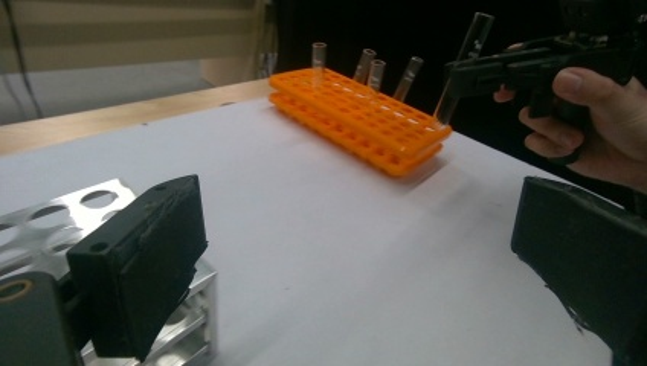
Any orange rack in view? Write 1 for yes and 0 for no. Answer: 1
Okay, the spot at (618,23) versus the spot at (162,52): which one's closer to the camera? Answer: The spot at (618,23).
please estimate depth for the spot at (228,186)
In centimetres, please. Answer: 33.3 cm.
